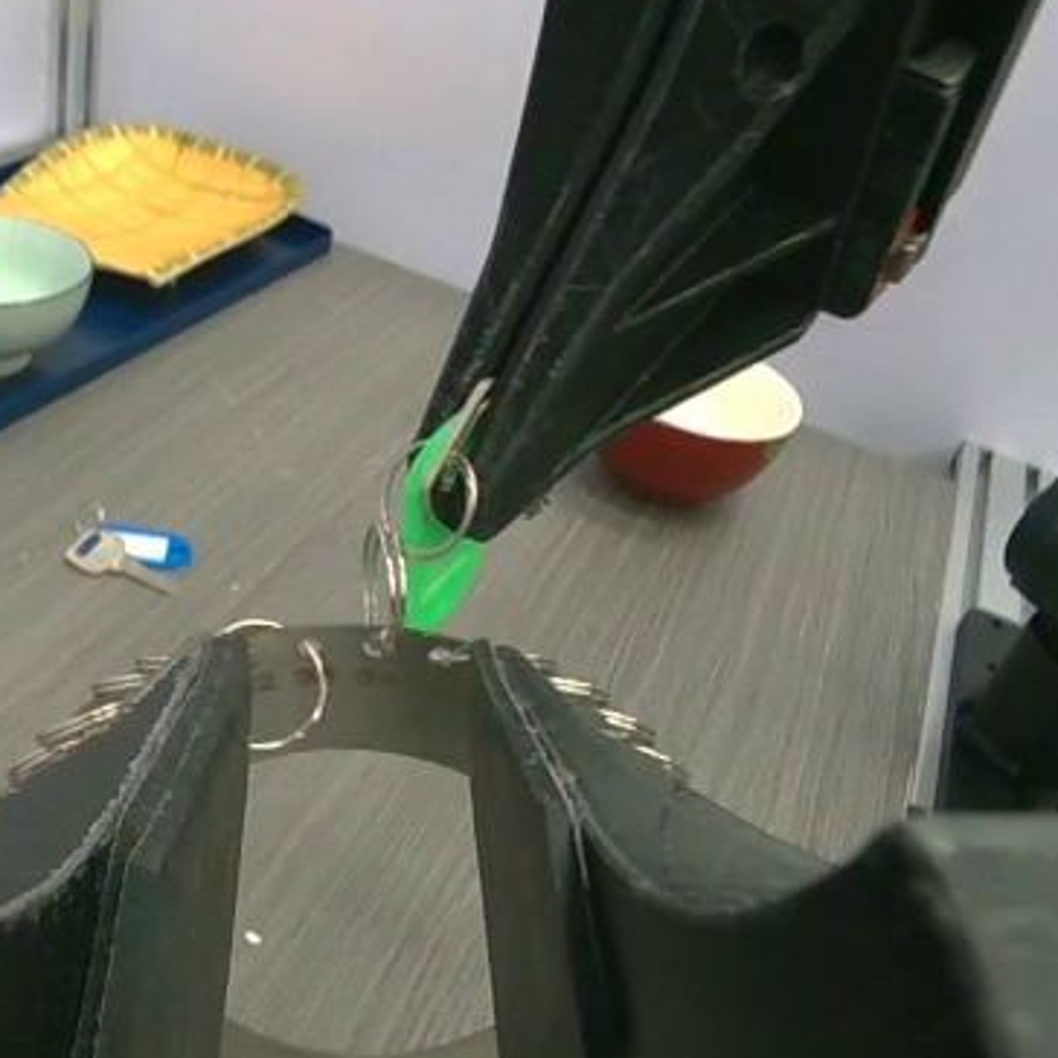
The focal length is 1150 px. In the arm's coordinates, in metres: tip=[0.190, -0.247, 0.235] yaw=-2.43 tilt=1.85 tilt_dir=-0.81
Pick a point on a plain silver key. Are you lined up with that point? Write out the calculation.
Plain silver key: pixel (100, 550)
Going straight down, the gripper lands: below the picture
Gap right in the picture ~ -0.086 m
Gap up in the picture ~ 0.294 m
Picture right, in the arm's axes = (cos(yaw), sin(yaw)) = (cos(-2.43), sin(-2.43)) = (-0.757, -0.653)
Picture up, in the arm's axes = (-sin(yaw), cos(yaw)) = (0.653, -0.757)
Move = gap right * picture right + gap up * picture up = -0.086 * (-0.757, -0.653) + 0.294 * (0.653, -0.757) = (0.257, -0.166) m
Goal = tip + move = (0.190, -0.247) + (0.257, -0.166) = (0.447, -0.413) m
Distance to move = sqrt(0.257**2 + (-0.166)**2) = 0.306 m
Lined up (within 0.02 m)? 0.306 >= 0.02, so no
